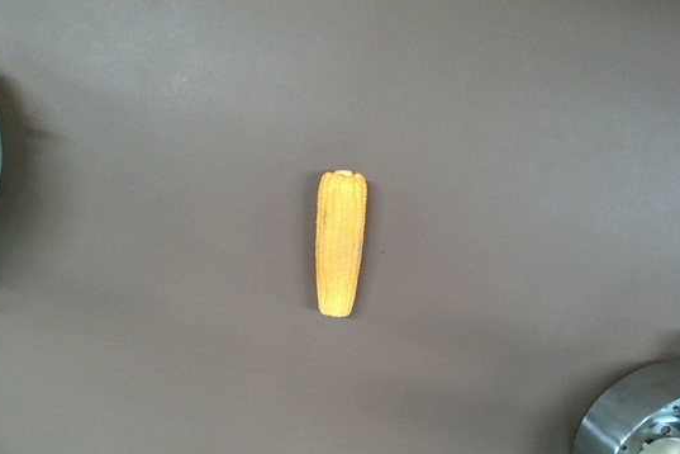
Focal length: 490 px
Is a gripper opening of 9 cm wide enough to fit around the corn at (x=342, y=189)? Write 1 for yes and 0 for no.
1
From the perforated steel bowl at (x=674, y=398), which vertical direction in the image leads to the corn at (x=342, y=189)? Say up or down.
up
What horizontal direction, left or right, takes the corn at (x=342, y=189) to the perforated steel bowl at (x=674, y=398) in this picture?
right
